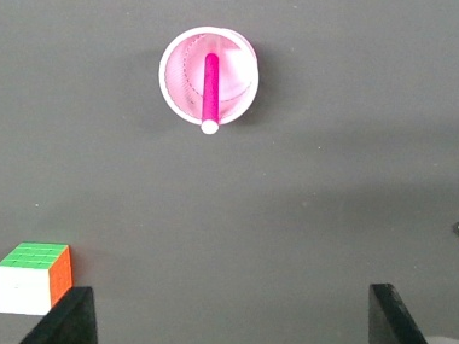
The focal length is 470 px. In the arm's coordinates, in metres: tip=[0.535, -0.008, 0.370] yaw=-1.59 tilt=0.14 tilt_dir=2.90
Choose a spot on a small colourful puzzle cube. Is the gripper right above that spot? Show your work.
Small colourful puzzle cube: at (33, 276)
Going straight down, the gripper lands at: (264, 120)
Offset right in the picture ≈ -0.262 m
Offset up in the picture ≈ -0.164 m
Picture right, in the arm's axes = (cos(yaw), sin(yaw)) = (cos(-1.59), sin(-1.59)) = (-0.019, -1.000)
Picture up, in the arm's axes = (-sin(yaw), cos(yaw)) = (1.000, -0.019)
Move = offset right × picture right + offset up × picture up = -0.262 × (-0.019, -1.000) + (-0.164) × (1.000, -0.019) = (-0.159, 0.265) m
New position = tip + move = (0.535, -0.008) + (-0.159, 0.265) = (0.376, 0.257) m
Distance to move = √((-0.159)² + 0.265²) = 0.309 m
Lined up (within 0.02 m)? 0.309 ≥ 0.02, so no
